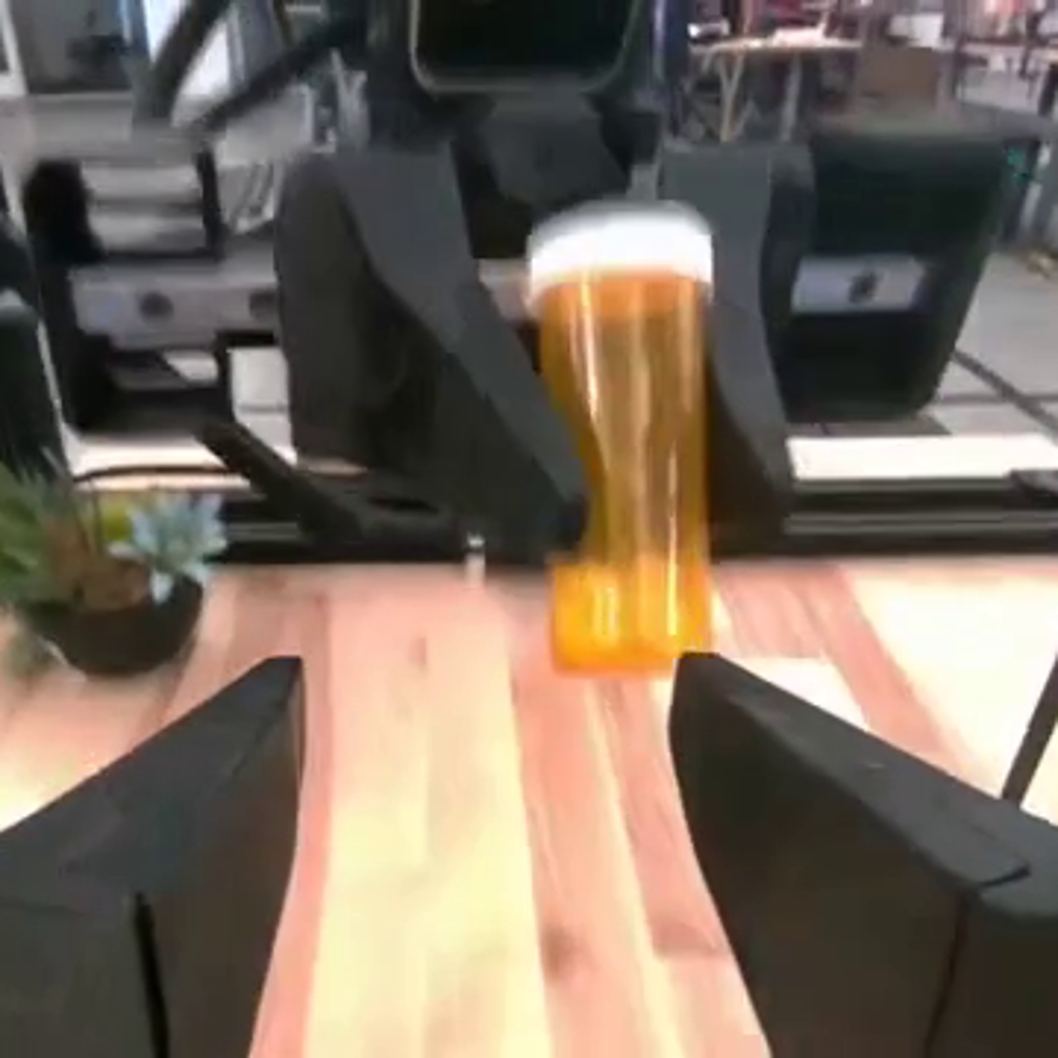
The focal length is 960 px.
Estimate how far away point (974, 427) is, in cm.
276.6
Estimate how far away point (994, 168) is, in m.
0.180
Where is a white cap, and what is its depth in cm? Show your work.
Position in the image: (609, 236)
Opposite edges: (528, 257), (709, 236)
Size in pixels = √((709 − 528)² + (257 − 236)²) = 182 px
Physical size ≈ 2.6 cm
Depth = focal length × physical size ÷ size in pixels = 960 × 2.6 ÷ 182 = 13.7 cm
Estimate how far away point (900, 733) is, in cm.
46.7
